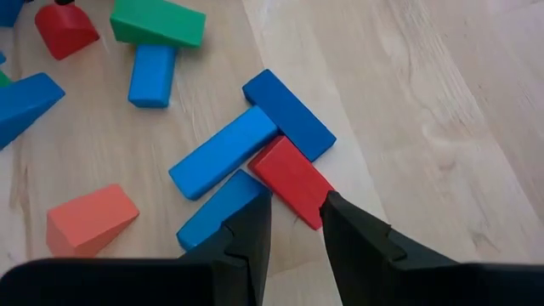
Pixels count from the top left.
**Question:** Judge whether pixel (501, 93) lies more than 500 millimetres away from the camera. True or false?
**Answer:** false

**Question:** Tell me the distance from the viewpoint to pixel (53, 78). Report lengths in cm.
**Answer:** 21.6 centimetres from the camera.

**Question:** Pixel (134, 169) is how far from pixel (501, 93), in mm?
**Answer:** I'd say 274 millimetres.

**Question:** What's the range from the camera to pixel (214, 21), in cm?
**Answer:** Roughly 22.5 centimetres.

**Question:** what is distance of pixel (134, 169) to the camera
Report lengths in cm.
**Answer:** Somewhere near 19.6 centimetres.

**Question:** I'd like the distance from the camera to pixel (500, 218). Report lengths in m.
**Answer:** I'd estimate 0.180 metres.

